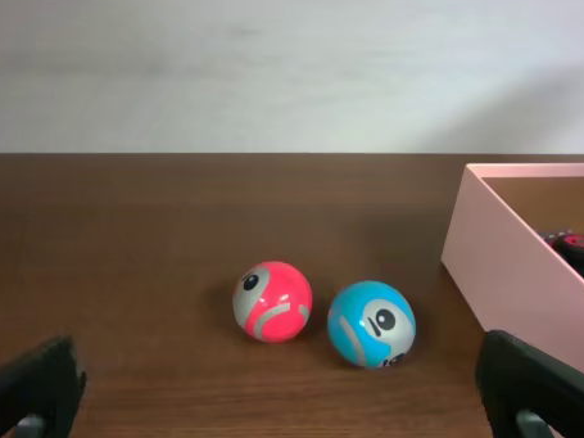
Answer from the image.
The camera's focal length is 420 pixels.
<question>Would you mind estimating how wide the blue ball is? Round it.</question>
<answer>approx. 6 cm</answer>
<question>distance from camera to the blue ball? Round it.</question>
<answer>approx. 27 cm</answer>
